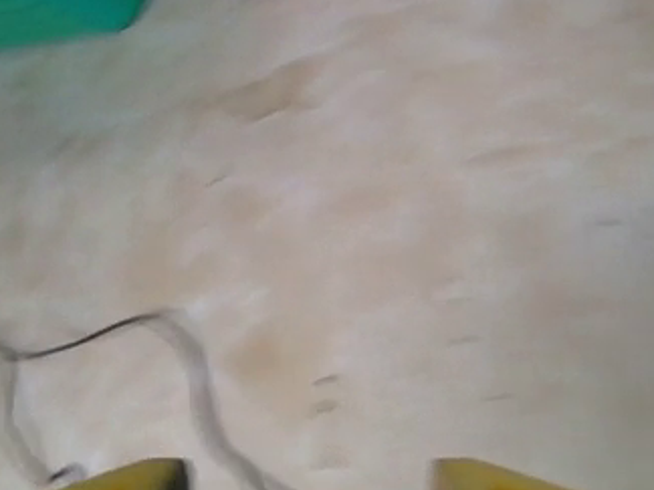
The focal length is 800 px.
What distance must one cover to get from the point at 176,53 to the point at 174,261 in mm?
118

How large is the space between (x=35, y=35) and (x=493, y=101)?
0.305 meters

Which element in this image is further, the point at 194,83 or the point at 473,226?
the point at 194,83

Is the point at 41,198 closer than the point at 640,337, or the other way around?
the point at 640,337

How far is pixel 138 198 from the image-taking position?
0.361m

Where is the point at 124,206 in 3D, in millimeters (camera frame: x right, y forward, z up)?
(-94, 365, 18)

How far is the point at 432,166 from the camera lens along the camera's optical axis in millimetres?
268

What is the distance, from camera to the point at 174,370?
1.004 feet

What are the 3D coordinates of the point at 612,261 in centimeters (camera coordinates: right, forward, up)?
(7.8, 22.0, -0.4)

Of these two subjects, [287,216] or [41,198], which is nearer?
[287,216]

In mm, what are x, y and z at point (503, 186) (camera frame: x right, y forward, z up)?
(55, 249, 19)

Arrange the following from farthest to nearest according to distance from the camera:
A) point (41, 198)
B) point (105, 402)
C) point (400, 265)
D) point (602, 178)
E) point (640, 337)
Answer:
point (41, 198) > point (105, 402) > point (400, 265) > point (602, 178) > point (640, 337)

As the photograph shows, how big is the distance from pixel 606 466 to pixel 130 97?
0.290 metres

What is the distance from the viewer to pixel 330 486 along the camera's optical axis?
0.809ft

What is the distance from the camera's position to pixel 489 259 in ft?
0.797

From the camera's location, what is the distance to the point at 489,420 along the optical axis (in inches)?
8.84

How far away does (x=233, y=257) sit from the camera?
12.17 inches

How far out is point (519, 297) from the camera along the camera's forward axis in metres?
0.233

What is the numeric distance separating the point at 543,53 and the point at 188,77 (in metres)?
0.179

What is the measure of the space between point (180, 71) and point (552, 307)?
0.228 m

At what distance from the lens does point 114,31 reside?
0.427 meters

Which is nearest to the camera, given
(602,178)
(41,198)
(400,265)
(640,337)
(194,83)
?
(640,337)

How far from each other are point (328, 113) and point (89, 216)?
14.0 cm
